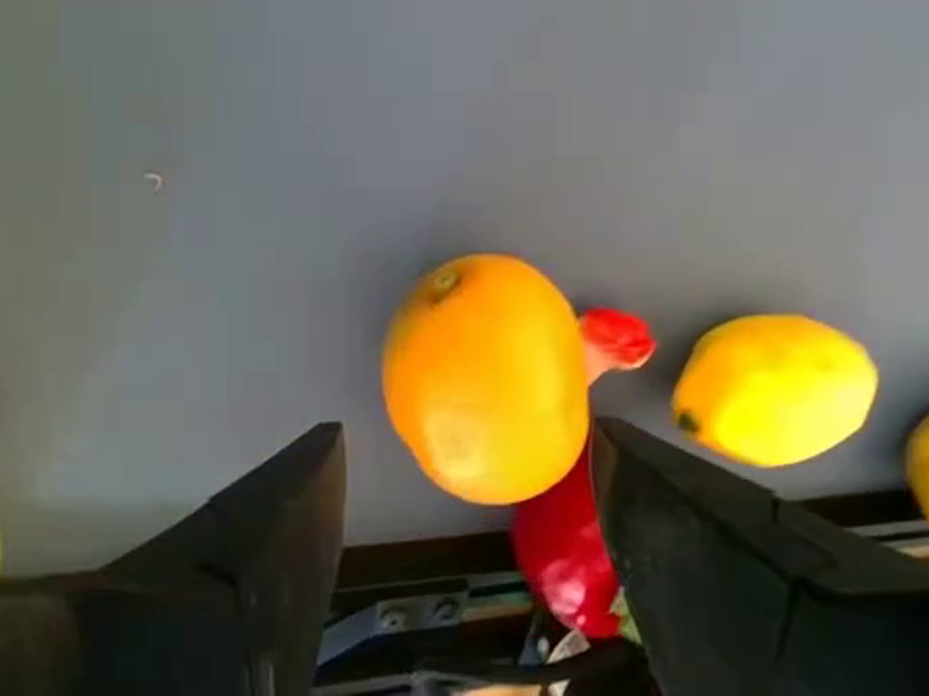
With x growing to the right, is centre_x minus the lemon at column 777, row 387's x greater than zero?
A: no
B: yes

A

To widen the gap between the orange fruit at column 484, row 350 and the lemon at column 777, row 387 by nudging only the lemon at column 777, row 387, which side of the lemon at column 777, row 387 do you touch, right or left, in the camera's view?
A: right
B: left

B

